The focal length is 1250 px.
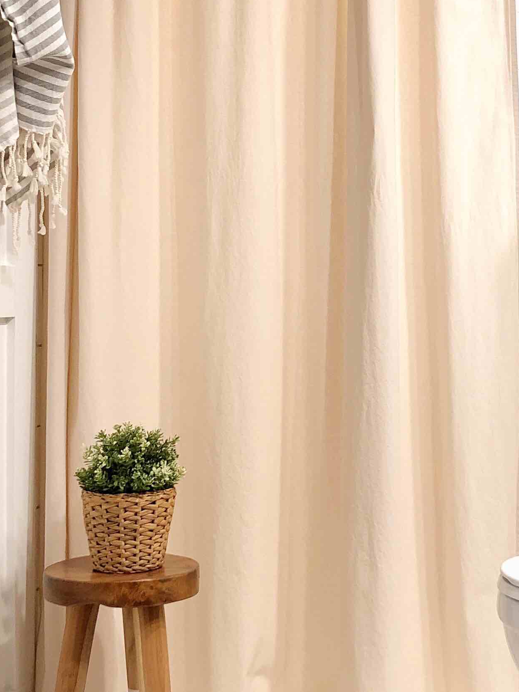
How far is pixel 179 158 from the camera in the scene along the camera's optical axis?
2.33 meters

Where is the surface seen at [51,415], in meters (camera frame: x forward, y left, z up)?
(2.31, 0.37, -0.12)

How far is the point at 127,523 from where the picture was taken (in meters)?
2.02

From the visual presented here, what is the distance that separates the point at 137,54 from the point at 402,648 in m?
1.16

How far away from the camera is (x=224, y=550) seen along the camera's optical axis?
2.28 m

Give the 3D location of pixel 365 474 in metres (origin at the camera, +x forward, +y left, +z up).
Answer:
(2.18, -0.18, -0.22)

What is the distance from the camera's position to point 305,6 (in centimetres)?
228

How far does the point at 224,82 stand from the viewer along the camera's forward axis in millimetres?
2258

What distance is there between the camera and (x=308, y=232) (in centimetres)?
231

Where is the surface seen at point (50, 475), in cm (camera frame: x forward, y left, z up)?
(232, 38, -23)

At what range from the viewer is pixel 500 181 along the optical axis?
7.22 ft

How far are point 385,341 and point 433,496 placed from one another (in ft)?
1.03

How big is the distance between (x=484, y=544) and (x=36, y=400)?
34.1 inches

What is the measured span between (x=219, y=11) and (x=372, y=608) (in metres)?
1.09

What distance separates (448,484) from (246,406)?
1.27ft

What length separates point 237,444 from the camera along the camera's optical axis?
227 cm

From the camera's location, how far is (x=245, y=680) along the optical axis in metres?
2.29

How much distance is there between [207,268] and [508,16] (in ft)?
2.31
